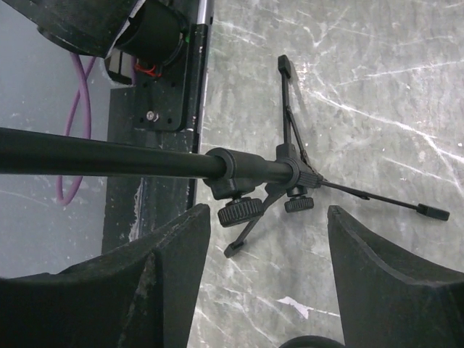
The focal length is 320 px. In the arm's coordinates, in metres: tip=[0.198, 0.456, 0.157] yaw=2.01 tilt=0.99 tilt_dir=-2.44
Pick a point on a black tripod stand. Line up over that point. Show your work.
Black tripod stand: pixel (5, 151)
Spot straight below the gripper: (317, 206)
Offset right in the picture: about -0.021 m
Offset up in the picture: about 0.017 m
Picture right, in the arm's axes = (cos(yaw), sin(yaw)) = (cos(2.01), sin(2.01)) = (-0.425, 0.905)
Picture up, in the arm's axes = (-sin(yaw), cos(yaw)) = (-0.905, -0.425)
Move = offset right * picture right + offset up * picture up = -0.021 * (-0.425, 0.905) + 0.017 * (-0.905, -0.425) = (-0.006, -0.026) m
Target = tip + move = (0.198, 0.456) + (-0.006, -0.026) = (0.192, 0.430) m
Length of the move = sqrt((-0.006)^2 + (-0.026)^2) = 0.027 m
Lined up already (within 0.02 m)? 0.027 >= 0.02, so no
